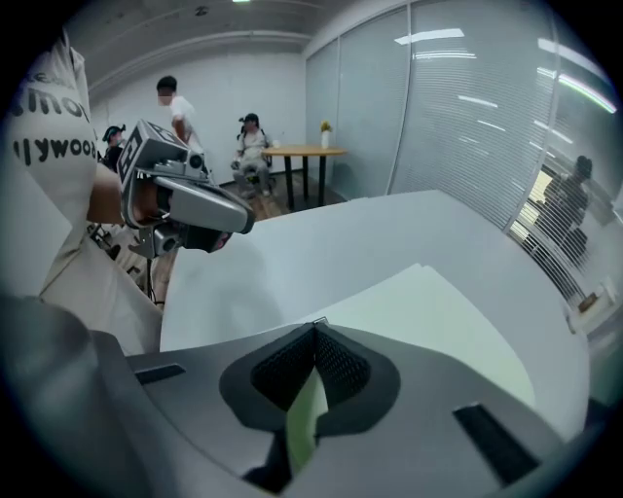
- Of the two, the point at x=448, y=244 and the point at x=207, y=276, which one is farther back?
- the point at x=448, y=244
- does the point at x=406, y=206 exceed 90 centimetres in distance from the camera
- no
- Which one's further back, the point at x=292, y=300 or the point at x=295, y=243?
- the point at x=295, y=243
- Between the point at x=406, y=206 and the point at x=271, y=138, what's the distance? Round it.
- 297 centimetres
